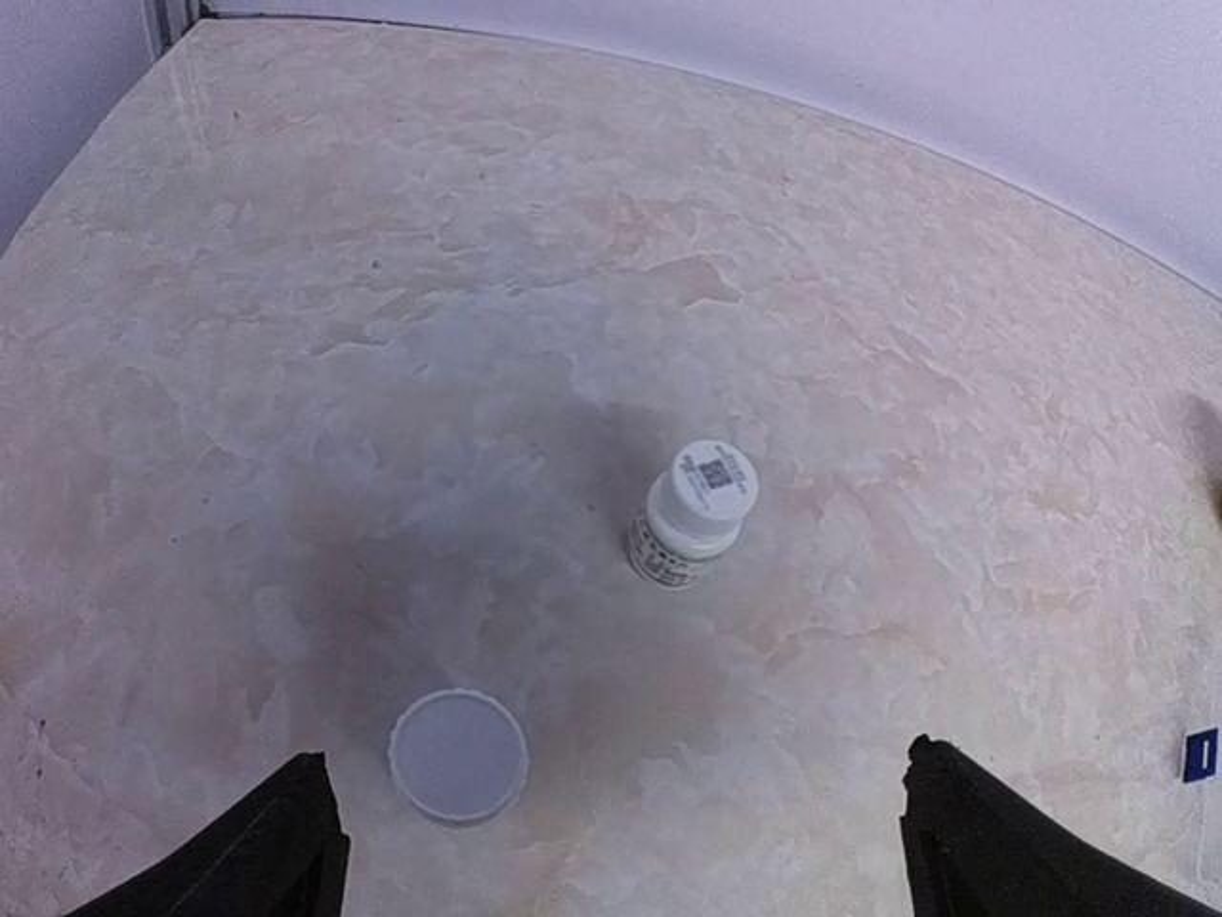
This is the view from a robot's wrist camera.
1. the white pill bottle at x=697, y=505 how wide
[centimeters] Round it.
My estimate is 3 cm.
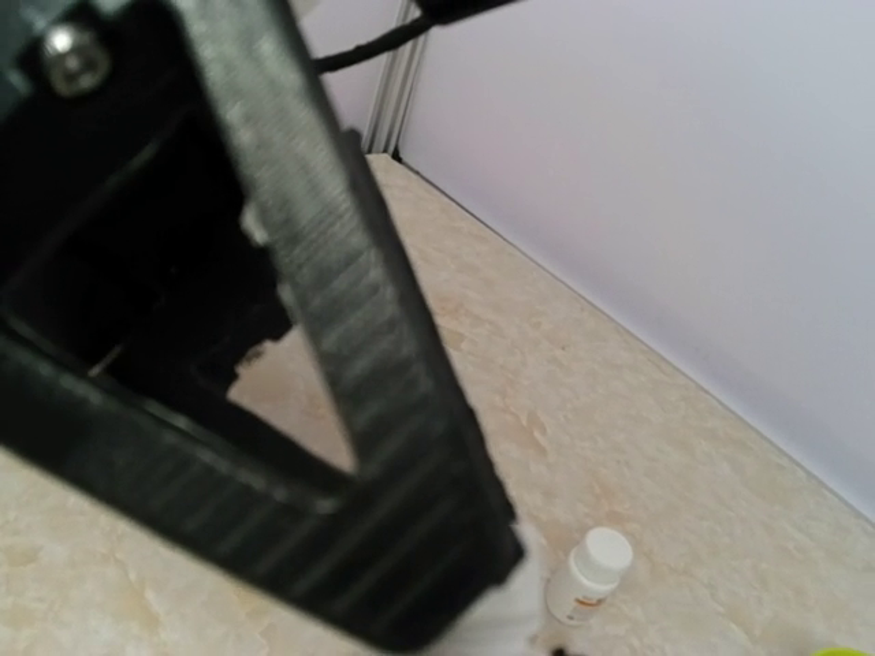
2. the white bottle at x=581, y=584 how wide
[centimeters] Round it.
My estimate is 3 cm.
